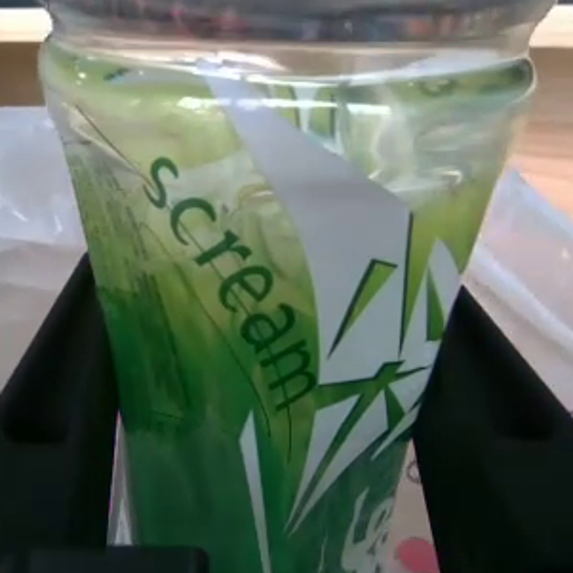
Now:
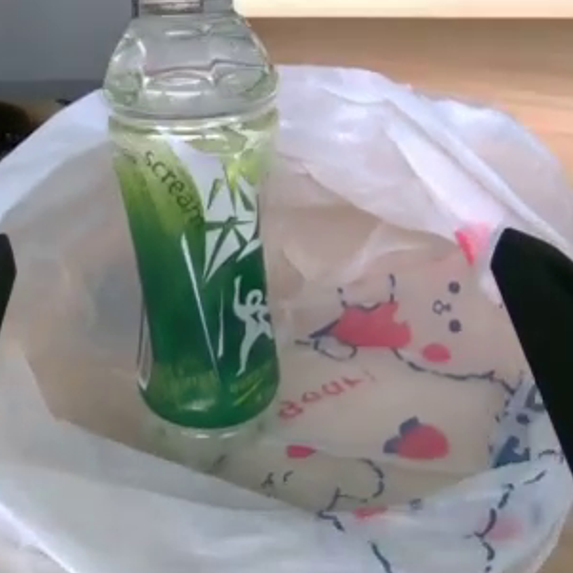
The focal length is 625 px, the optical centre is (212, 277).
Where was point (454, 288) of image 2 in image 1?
hidden
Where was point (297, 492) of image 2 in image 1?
out of view
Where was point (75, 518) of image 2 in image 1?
out of view
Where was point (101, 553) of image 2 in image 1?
out of view
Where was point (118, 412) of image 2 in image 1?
out of view
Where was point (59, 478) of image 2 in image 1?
out of view
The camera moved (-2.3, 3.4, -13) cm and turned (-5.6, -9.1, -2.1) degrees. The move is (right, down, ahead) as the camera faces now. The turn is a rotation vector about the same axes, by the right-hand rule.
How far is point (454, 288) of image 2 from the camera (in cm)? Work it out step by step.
In image 1: hidden, so can't triangulate
Depth by eye ~ 34.5 cm
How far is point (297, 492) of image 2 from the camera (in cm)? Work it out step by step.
In image 1: out of view, so can't triangulate
Depth by eye ~ 26.3 cm
